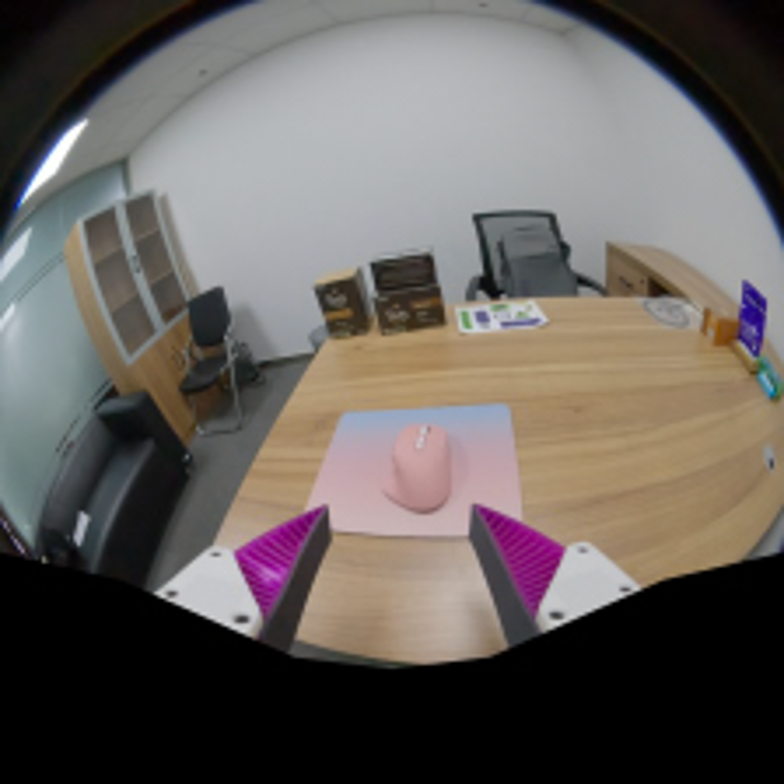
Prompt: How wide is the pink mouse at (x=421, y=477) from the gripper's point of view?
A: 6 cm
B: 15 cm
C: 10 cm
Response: A: 6 cm

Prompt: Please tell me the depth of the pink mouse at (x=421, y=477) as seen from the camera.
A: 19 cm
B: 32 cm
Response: B: 32 cm

